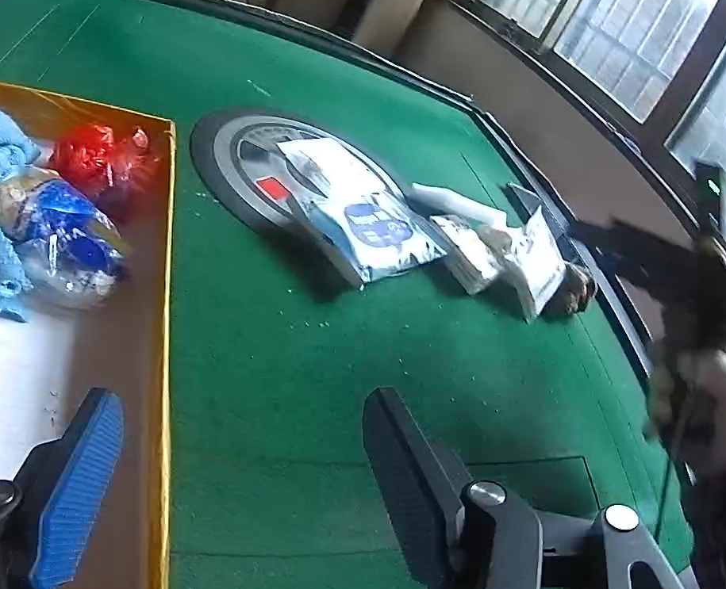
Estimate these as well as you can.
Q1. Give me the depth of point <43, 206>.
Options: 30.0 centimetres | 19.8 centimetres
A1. 19.8 centimetres

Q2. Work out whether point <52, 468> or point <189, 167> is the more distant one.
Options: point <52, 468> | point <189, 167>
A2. point <189, 167>

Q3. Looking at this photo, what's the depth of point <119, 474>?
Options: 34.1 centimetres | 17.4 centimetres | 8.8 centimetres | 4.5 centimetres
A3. 17.4 centimetres

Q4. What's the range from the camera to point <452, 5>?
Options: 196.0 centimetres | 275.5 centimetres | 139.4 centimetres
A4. 196.0 centimetres

